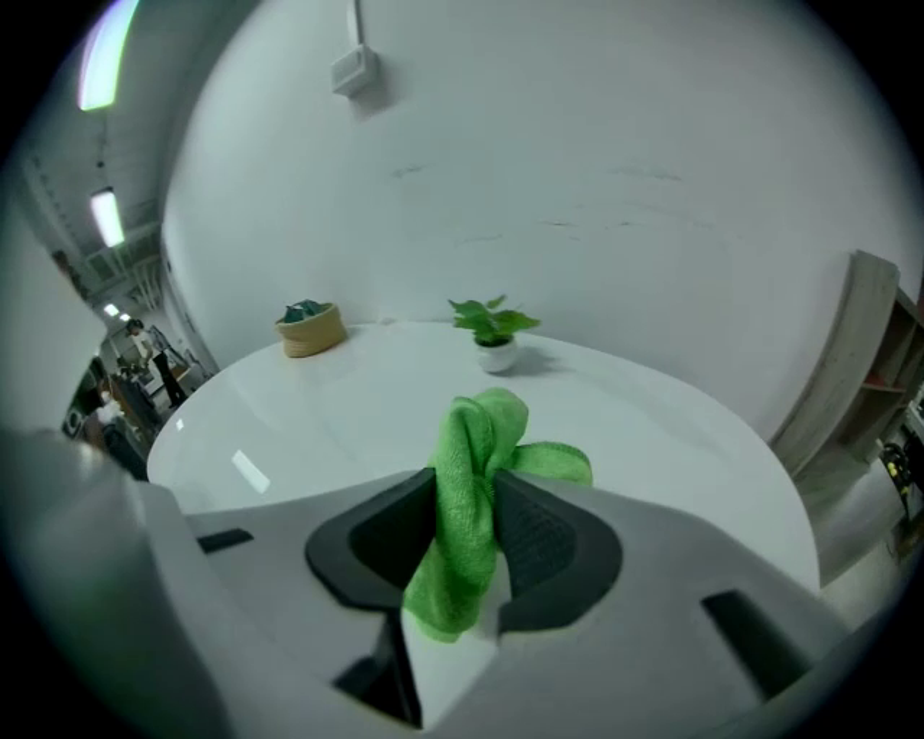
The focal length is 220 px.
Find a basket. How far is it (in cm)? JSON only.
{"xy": [306, 337], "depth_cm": 42.2}
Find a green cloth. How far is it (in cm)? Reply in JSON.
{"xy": [482, 427], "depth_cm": 11.3}
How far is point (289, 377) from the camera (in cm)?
37.8
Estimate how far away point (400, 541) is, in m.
0.070
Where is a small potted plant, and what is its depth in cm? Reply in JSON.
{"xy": [495, 326], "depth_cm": 25.8}
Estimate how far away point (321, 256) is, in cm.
49.0
